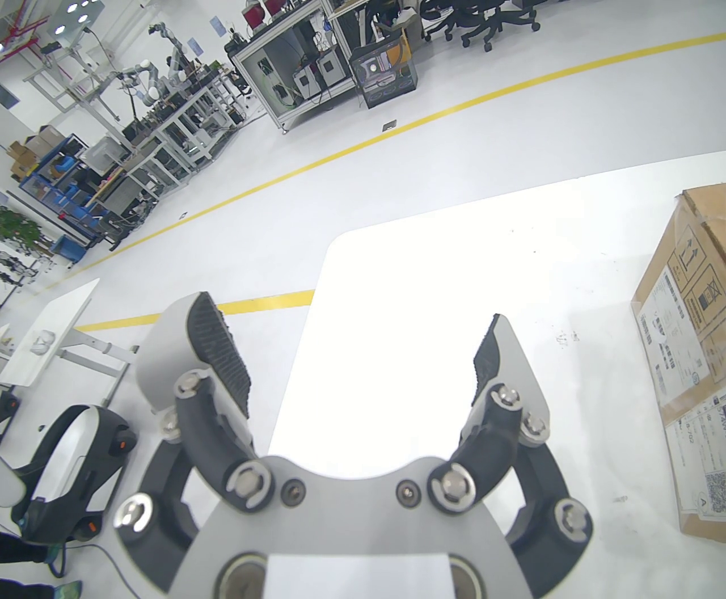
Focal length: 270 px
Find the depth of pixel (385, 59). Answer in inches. 84.9 inches
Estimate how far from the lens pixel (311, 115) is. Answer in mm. 3073 millimetres
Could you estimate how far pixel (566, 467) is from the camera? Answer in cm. 25.5 centimetres
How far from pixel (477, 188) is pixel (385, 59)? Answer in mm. 1708 millimetres
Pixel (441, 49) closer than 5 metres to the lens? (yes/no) yes
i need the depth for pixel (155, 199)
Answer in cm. 431.2 centimetres
